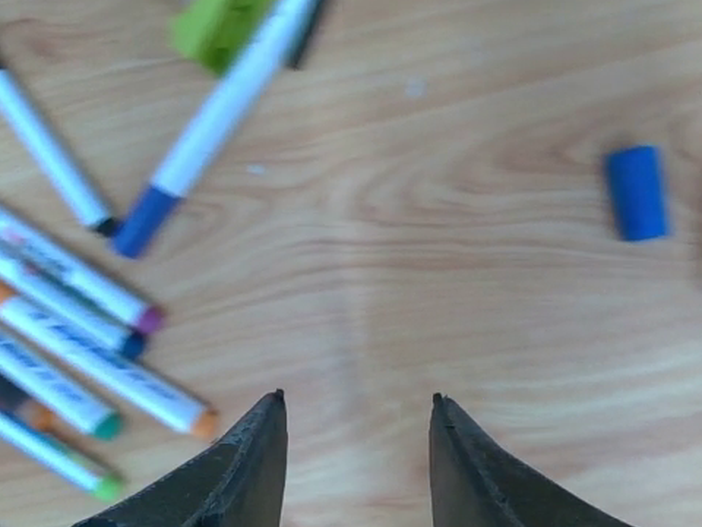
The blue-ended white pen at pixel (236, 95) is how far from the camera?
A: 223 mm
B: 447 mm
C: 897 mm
A
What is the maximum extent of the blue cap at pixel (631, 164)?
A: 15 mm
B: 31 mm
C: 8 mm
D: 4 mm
B
